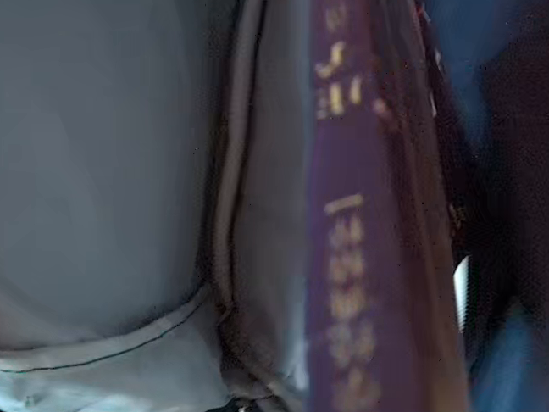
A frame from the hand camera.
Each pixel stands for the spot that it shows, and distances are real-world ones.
### how far apart the point at [72, 13] and the point at [32, 75]
Reply in plain English.
It comes to 26 millimeters.

### Is the point at [315, 109] set back farther from the camera than the point at [83, 92]?
no

### Which is further off, the point at [64, 147] or the point at [359, 26]? Reply in plain English.
The point at [64, 147].

### How far off is the point at [89, 290] from whoever took this picture? Reply in plain English.
Its depth is about 249 millimeters.

### Distance of the point at [32, 75] from the lens? Reply in plain English.
It's about 237 millimeters away.

